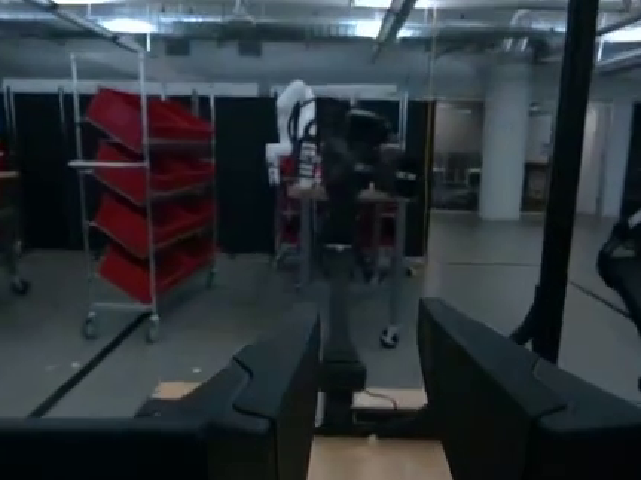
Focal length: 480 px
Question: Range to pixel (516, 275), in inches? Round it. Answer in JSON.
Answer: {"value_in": 162}

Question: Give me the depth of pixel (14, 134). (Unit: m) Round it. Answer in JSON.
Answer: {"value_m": 3.99}

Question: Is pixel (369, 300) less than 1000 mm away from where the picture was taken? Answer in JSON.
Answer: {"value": false}

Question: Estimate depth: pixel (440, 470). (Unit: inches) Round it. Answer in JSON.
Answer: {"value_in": 31}

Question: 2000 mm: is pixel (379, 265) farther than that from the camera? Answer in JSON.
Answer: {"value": true}

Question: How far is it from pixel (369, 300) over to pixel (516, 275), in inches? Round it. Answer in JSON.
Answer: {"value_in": 57}

